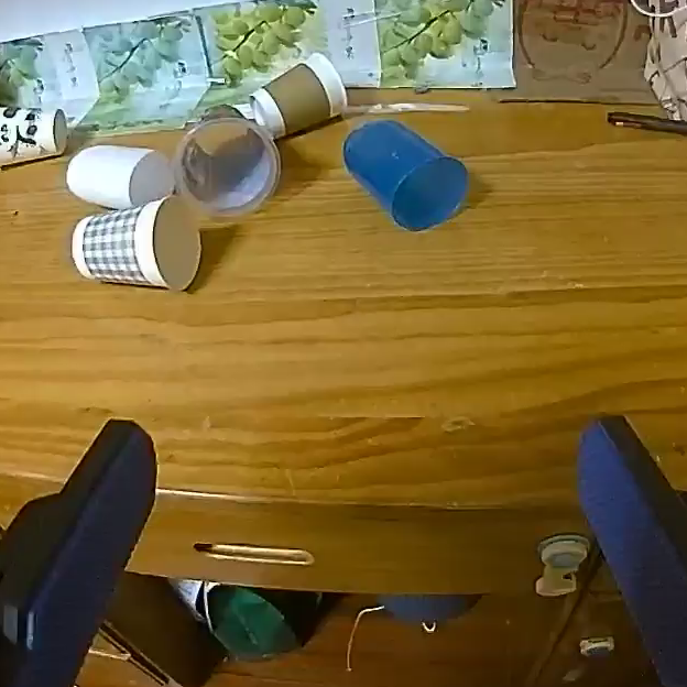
Find a white cup. Give the pixel, then the depth in cm.
(117,176), 55 cm
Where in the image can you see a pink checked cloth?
Pink checked cloth not found.
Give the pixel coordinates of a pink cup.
Can't see any pink cup.
Where in the image do you see a checked paper cup, and how far from the camera (in cm)?
(138,244), 46 cm
Give the pixel coordinates of the wooden desk.
(359,339)
Point to the blue cup, then give the depth in cm.
(405,176), 50 cm
